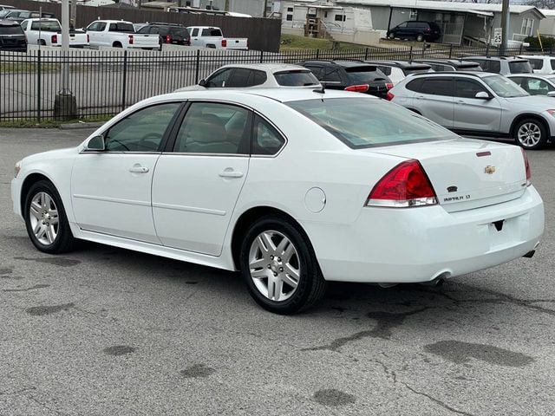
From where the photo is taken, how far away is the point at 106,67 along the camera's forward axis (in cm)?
2483

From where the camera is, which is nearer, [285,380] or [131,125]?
[285,380]

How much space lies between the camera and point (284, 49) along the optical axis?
5775cm

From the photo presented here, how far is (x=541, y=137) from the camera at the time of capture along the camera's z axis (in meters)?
18.1

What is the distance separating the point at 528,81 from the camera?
2252 centimetres

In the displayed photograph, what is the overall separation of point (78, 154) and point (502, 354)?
161 inches

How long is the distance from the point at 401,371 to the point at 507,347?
0.86m

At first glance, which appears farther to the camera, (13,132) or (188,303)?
(13,132)

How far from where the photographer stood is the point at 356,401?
14.6ft

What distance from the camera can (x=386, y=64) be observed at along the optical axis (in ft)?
80.2

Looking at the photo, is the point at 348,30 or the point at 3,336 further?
the point at 348,30

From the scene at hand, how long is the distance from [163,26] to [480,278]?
41.9m

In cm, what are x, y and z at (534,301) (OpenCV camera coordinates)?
(198, 72, 646)

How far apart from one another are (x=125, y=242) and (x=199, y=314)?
4.39 ft

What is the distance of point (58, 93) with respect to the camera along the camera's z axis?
2220 cm

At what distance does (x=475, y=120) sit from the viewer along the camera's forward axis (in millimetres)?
18750

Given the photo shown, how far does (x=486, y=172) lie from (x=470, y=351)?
1.28 m

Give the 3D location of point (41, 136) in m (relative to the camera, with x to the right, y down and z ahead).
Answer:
(-5.42, -1.64, 19.25)

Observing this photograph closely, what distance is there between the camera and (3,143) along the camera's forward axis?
57.1 feet

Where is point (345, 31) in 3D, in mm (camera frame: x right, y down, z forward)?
(5505, -14272, 67875)

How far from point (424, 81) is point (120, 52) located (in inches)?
699

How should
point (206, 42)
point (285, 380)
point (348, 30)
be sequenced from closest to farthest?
point (285, 380), point (206, 42), point (348, 30)

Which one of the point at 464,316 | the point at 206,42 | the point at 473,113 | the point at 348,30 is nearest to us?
the point at 464,316
